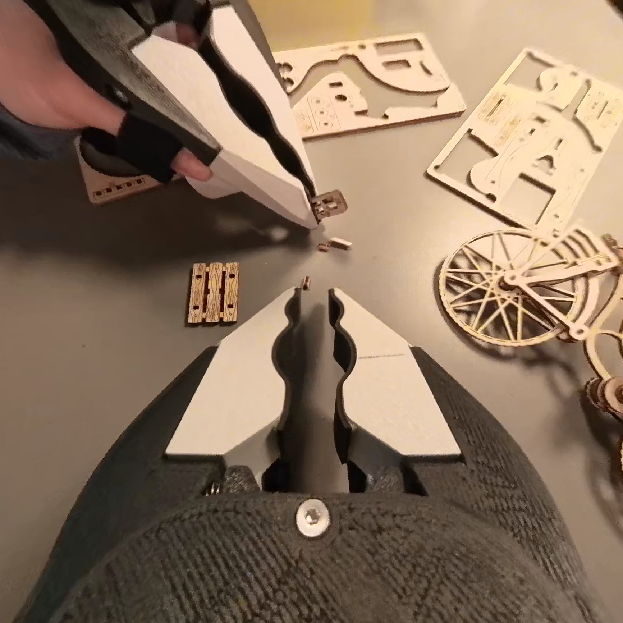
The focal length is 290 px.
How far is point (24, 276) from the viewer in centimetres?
16.2

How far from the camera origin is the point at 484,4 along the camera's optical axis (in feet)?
0.857

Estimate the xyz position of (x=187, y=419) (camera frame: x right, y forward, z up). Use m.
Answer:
(-0.031, 0.072, -0.027)

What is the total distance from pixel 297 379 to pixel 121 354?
91 mm

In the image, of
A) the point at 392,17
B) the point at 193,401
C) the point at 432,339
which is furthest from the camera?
the point at 392,17

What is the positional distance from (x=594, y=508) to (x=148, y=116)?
0.251 meters

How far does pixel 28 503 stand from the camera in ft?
0.411

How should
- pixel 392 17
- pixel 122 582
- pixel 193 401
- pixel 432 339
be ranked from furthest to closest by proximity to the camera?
pixel 392 17 > pixel 432 339 > pixel 193 401 > pixel 122 582

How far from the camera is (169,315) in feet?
0.513

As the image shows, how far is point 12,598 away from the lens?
0.374ft

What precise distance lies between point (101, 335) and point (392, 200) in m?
0.184

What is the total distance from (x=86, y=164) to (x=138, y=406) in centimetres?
15.8

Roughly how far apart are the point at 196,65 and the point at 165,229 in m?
0.084

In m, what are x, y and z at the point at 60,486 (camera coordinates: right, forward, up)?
(-0.110, 0.128, -0.077)

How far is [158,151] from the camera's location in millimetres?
135

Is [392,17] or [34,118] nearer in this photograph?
[34,118]

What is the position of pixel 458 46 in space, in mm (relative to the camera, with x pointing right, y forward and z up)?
(121, 240, 216)

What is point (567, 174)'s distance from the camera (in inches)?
7.54

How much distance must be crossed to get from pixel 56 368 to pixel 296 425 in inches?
4.84

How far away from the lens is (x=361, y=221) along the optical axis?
179mm

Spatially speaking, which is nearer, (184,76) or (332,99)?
(184,76)

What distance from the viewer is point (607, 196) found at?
7.44 inches

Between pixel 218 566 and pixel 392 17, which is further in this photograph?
pixel 392 17
